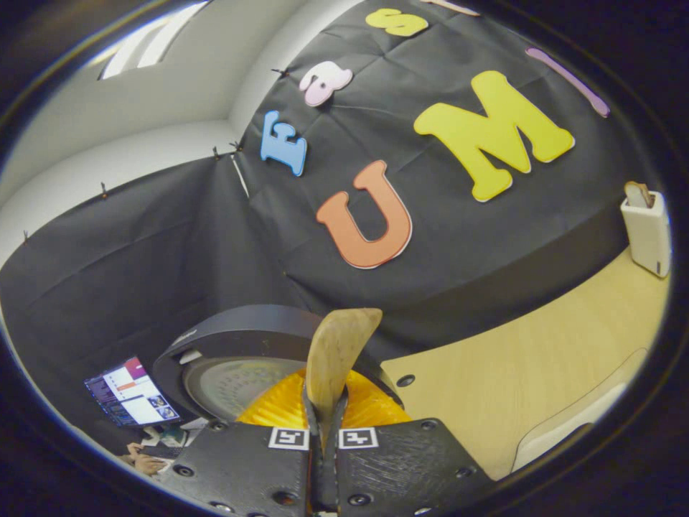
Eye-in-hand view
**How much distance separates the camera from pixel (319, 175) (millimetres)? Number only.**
811

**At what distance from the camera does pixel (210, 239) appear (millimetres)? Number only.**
916

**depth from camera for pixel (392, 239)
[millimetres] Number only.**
712

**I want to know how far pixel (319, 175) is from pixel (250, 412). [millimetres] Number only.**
849

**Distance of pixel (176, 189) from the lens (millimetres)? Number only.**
889

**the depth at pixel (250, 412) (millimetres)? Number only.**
74

